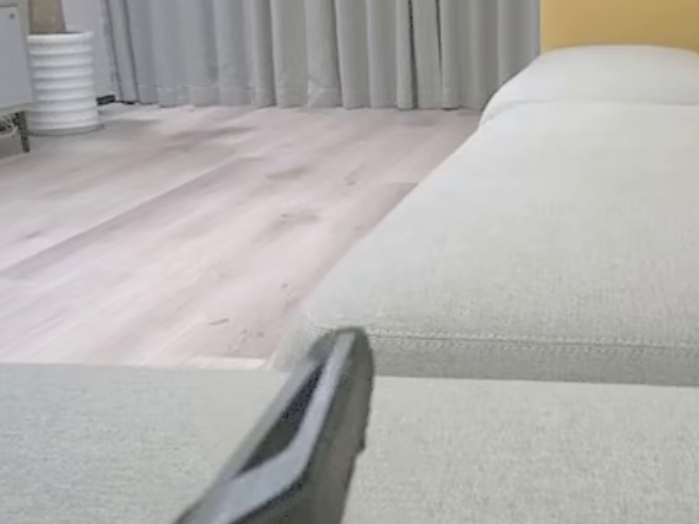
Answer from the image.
A string stretched from point (386, 20) to point (84, 346) would measure 257 cm.
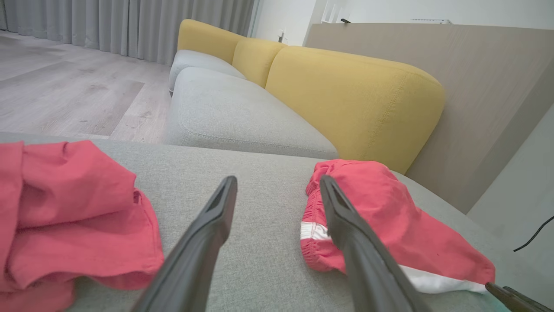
A string stretched from point (189, 129) to point (243, 197) would measure 35 cm.
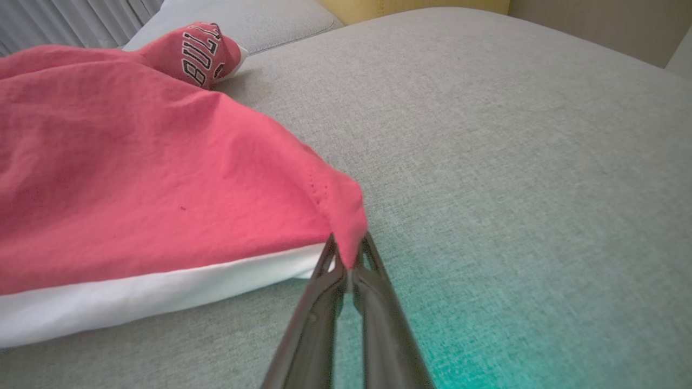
A string stretched from point (615, 362) to point (95, 237) would measure 21 cm.
